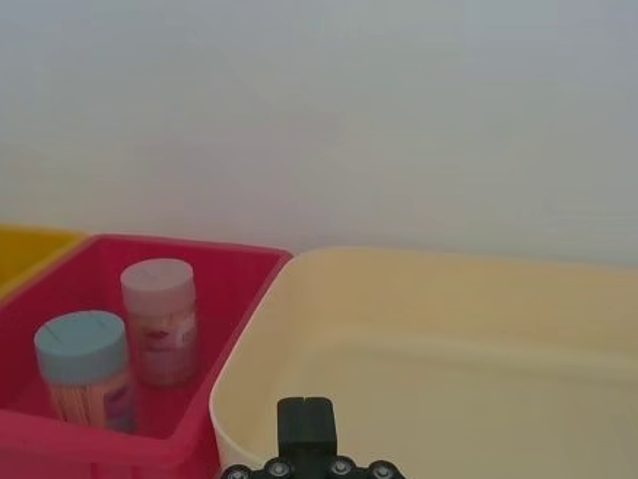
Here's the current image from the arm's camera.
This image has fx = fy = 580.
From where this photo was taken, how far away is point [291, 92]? Point [291, 92] sits about 19 in away.
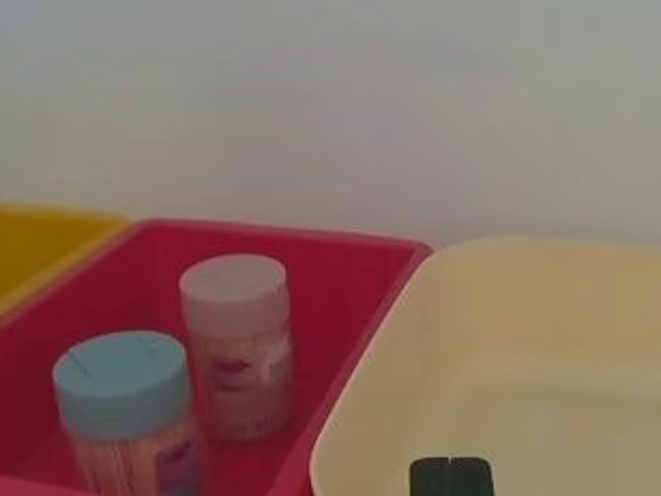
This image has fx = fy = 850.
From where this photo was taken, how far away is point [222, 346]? Point [222, 346] sits about 15 in away.
